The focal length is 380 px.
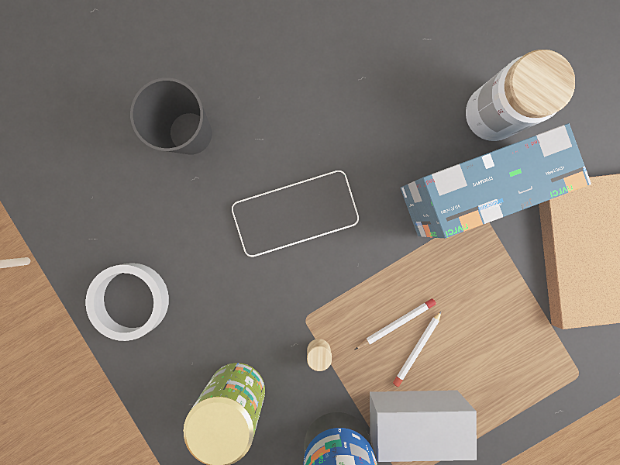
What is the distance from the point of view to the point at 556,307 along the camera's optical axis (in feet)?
1.615

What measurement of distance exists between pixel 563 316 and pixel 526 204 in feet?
0.599

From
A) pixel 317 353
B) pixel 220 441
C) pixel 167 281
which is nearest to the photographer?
pixel 220 441

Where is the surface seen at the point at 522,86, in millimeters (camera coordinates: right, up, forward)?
(217, 149, 393)

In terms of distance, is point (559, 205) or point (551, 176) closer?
point (551, 176)

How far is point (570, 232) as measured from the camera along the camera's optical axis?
1.585 feet

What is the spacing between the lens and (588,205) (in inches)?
19.00

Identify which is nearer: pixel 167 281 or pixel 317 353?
pixel 317 353

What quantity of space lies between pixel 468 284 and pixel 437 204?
0.530 feet

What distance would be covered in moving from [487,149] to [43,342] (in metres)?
1.612

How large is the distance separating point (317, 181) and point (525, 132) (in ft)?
0.922

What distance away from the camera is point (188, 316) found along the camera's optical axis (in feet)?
1.670

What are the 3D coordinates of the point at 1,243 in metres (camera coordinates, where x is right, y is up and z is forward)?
(-1.136, -0.041, 1.416)

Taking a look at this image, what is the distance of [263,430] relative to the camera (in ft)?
1.676

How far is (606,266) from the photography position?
0.484 m

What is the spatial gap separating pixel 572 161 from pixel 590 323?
221 millimetres

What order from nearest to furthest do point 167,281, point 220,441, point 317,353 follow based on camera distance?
point 220,441, point 317,353, point 167,281

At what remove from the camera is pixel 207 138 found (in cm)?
47.8

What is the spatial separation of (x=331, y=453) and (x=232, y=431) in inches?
4.40

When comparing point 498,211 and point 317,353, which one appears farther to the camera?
point 317,353

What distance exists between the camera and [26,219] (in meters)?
0.507

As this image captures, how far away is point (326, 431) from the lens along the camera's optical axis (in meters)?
0.468

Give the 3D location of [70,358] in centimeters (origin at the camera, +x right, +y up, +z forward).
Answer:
(-88.8, -46.6, 142.2)
